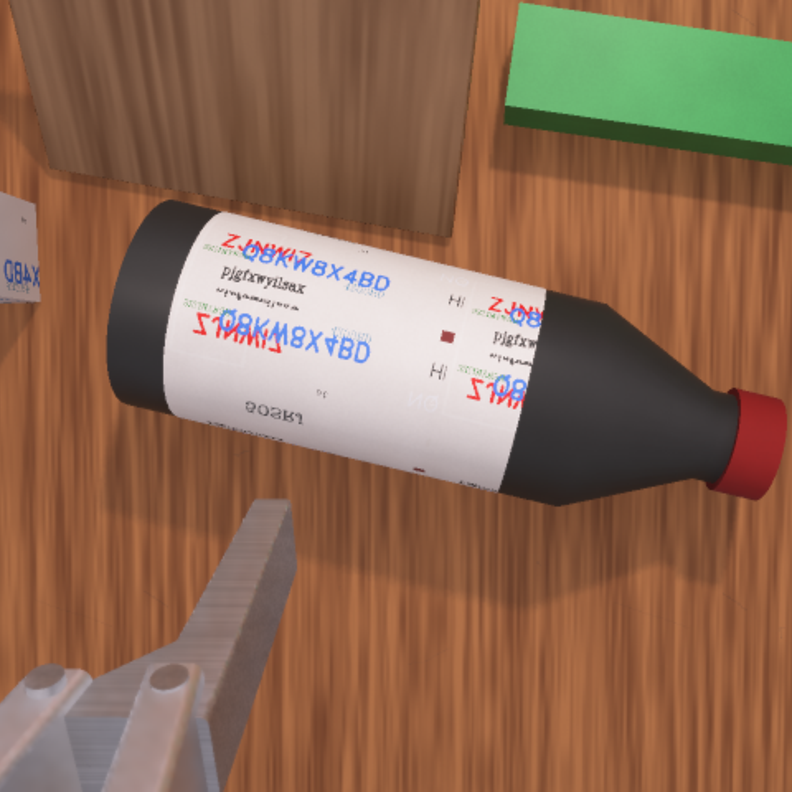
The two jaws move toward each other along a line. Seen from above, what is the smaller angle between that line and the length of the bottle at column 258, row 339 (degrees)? Roughly 13 degrees
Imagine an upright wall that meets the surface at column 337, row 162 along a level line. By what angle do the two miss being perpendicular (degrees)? Roughly 44 degrees
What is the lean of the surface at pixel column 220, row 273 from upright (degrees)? Roughly 67 degrees
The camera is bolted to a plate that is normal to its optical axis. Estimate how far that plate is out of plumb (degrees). Roughly 84 degrees
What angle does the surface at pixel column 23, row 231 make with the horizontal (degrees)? Roughly 90 degrees
